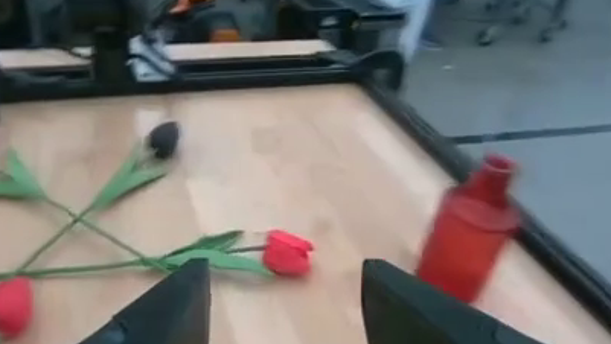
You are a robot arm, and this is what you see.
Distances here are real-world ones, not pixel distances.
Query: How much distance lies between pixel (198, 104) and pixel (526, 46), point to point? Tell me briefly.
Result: The real-world distance between pixel (198, 104) and pixel (526, 46) is approximately 3773mm.
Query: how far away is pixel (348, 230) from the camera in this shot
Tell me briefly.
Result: Along the camera's viewing axis, pixel (348, 230) is 493mm out.
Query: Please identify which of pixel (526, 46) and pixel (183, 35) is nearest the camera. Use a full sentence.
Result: Pixel (526, 46) and pixel (183, 35) differ in depth, and the closer of them is pixel (183, 35).
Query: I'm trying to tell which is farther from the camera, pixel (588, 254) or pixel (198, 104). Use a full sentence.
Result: Between pixel (588, 254) and pixel (198, 104), the greater distance from the camera belongs to pixel (588, 254).
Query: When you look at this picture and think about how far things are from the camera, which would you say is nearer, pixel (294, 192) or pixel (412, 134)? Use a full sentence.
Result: Between pixel (294, 192) and pixel (412, 134), the one that comes first in depth is pixel (294, 192).
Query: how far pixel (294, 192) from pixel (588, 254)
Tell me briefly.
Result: Measured in 3D, the distance from pixel (294, 192) to pixel (588, 254) is 1756mm.
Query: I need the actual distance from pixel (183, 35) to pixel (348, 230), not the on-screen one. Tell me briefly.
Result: Straight-line distance, pixel (183, 35) to pixel (348, 230): 1540mm.
